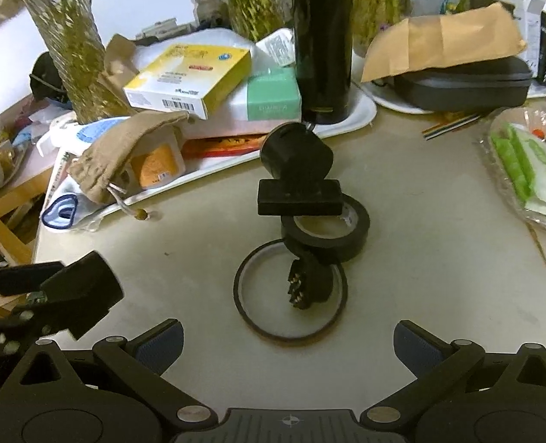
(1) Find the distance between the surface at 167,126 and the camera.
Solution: 29.6 cm
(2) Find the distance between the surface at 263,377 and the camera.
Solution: 20.8 cm
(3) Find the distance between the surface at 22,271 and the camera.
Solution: 15.9 cm
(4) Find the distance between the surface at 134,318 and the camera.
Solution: 24.9 cm
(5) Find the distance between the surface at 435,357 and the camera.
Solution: 8.7 cm
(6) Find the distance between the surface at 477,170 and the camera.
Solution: 30.5 cm
